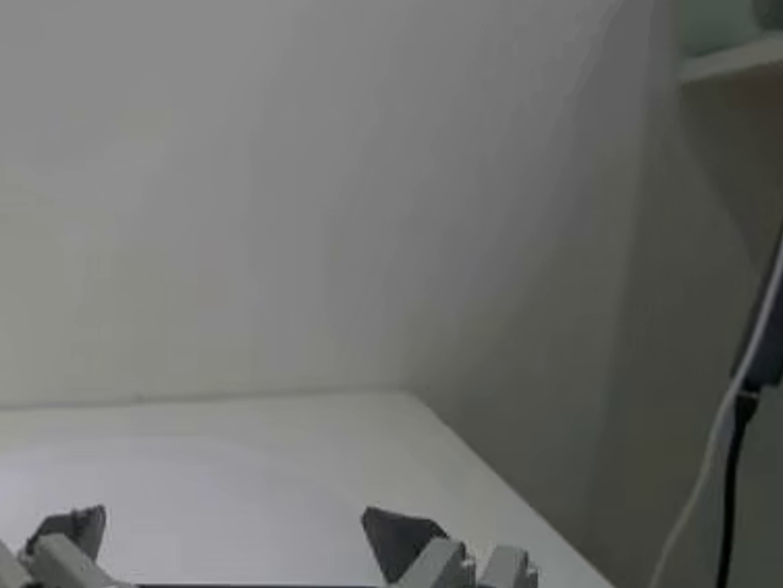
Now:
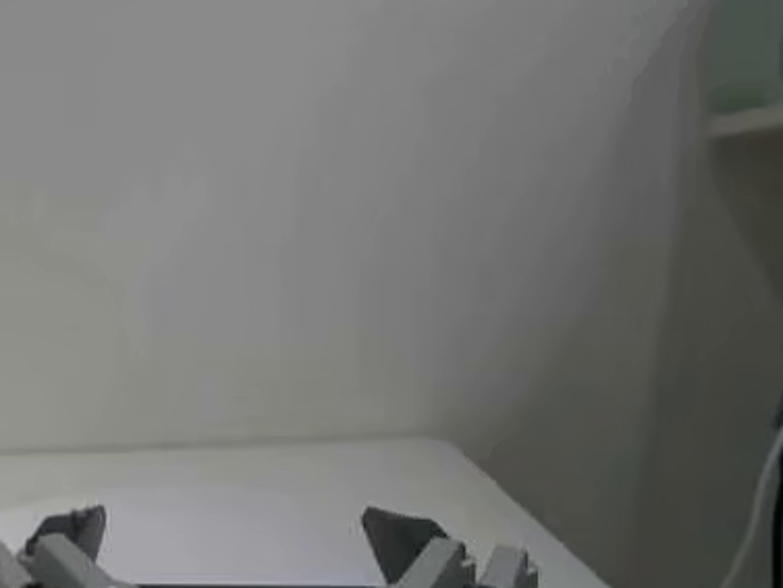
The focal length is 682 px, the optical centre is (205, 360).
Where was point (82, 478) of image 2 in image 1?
[39, 438]
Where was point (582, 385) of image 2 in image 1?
[546, 336]
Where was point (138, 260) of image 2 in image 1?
[96, 210]
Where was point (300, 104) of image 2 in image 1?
[262, 46]
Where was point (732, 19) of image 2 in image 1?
out of view
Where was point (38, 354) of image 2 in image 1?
out of view
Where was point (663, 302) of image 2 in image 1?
[628, 252]
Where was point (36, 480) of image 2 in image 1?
out of view
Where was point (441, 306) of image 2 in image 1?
[406, 257]
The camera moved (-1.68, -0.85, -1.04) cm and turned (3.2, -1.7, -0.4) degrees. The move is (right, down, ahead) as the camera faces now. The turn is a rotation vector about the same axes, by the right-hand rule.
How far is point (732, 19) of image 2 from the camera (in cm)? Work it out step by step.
Same point in image 1: out of view, so can't triangulate
Estimated depth ≈ 58.7 cm
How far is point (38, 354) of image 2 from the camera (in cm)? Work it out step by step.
Same point in image 1: out of view, so can't triangulate
Estimated depth ≈ 64.5 cm
